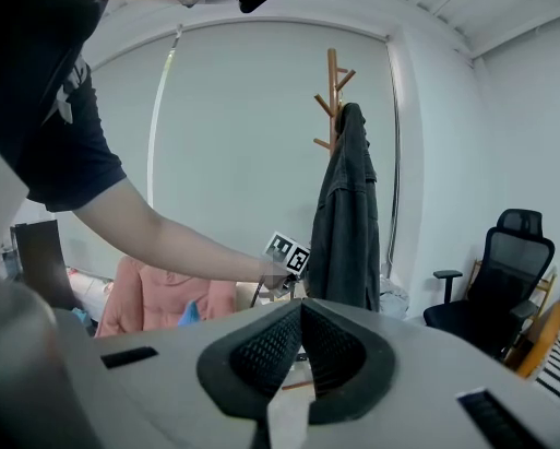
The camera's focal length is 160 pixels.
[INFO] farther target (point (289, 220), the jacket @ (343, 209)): point (289, 220)
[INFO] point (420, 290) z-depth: 96.8cm
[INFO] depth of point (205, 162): 102.8cm
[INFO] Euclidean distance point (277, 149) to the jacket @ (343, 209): 86.9cm
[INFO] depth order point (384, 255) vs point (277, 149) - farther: point (384, 255)
